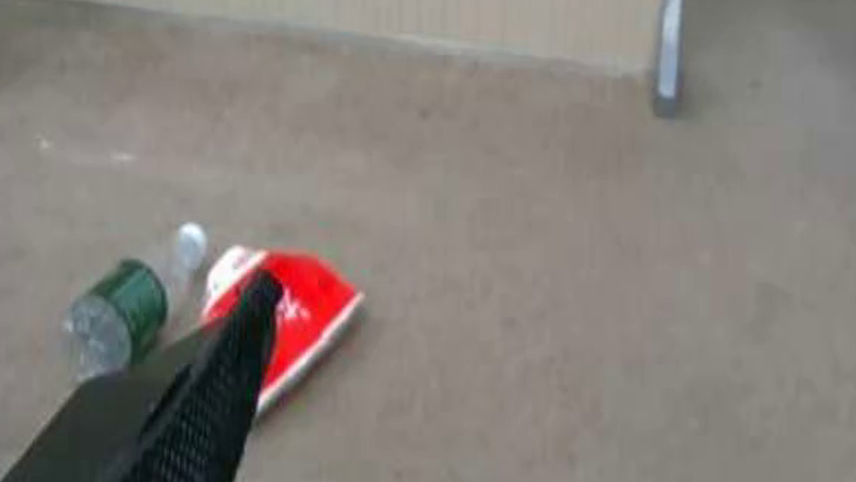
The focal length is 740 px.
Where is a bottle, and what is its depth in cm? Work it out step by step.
Pixel: (118, 316)
Edge pixels: (71, 361), (207, 243)
Size in the image = sqrt((207 - 71)^2 + (361 - 243)^2) = 180 px
Real size ≈ 16.2 cm
Distance from the camera = focal length * real size / size in the image = 740 * 16.2 / 180 = 66.6 cm
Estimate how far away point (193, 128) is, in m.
0.983
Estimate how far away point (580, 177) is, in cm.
98.3
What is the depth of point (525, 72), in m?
1.223
